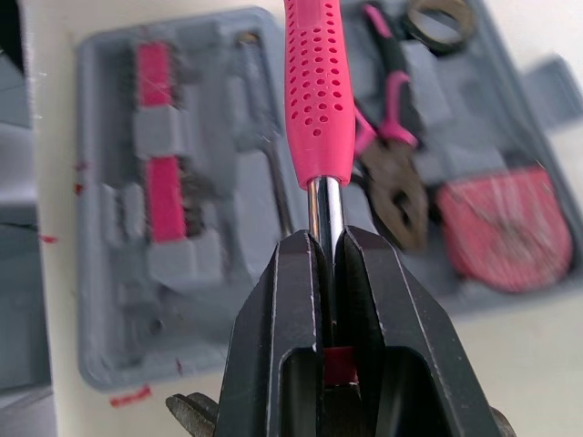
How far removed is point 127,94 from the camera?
205mm

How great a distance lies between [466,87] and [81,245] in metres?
0.229

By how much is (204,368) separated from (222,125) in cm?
12.5

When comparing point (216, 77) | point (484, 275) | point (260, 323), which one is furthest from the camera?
point (216, 77)

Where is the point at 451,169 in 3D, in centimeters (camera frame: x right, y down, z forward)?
(8.2, -2.5, 18.4)

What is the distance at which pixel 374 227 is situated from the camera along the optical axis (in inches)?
6.88

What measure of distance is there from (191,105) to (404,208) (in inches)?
4.99

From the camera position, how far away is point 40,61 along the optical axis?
22.0 cm

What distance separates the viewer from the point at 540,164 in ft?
0.597

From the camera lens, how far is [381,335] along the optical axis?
0.057m

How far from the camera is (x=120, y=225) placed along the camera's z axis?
18.1 centimetres

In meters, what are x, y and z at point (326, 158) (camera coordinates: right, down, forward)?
(0.010, -0.017, 0.101)

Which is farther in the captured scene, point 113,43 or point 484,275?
point 113,43

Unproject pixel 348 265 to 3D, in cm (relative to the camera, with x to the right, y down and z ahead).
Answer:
(1.3, 1.1, 8.2)

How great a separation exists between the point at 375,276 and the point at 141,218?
145 millimetres

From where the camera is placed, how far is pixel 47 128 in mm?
206

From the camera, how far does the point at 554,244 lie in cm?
16.7

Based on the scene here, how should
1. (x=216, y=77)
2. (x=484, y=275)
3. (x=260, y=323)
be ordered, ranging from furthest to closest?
(x=216, y=77) > (x=484, y=275) > (x=260, y=323)

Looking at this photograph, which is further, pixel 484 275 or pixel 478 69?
pixel 478 69

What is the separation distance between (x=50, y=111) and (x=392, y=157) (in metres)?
0.200

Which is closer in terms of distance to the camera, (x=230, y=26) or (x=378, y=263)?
(x=378, y=263)

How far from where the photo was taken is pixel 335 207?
9.6cm

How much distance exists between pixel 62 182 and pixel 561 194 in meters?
0.263
